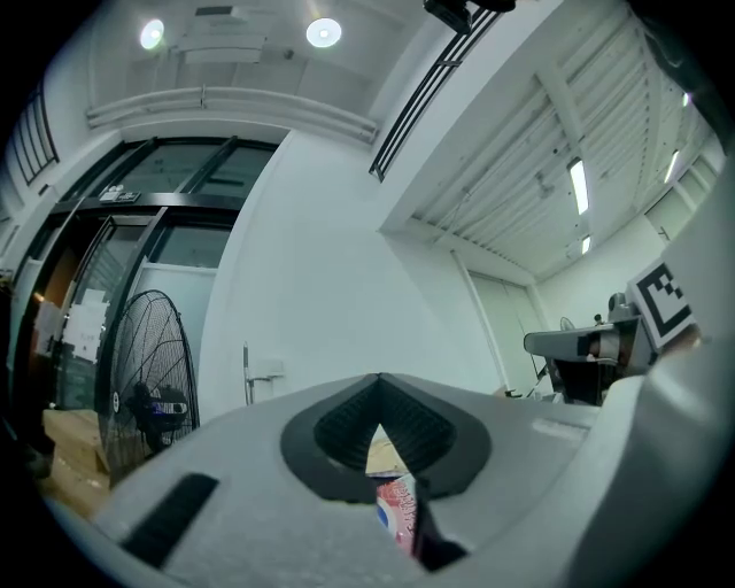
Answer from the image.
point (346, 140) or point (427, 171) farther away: Point (346, 140)
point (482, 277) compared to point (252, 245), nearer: Point (252, 245)
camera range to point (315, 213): 1.3 m
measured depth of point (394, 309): 1.2 m
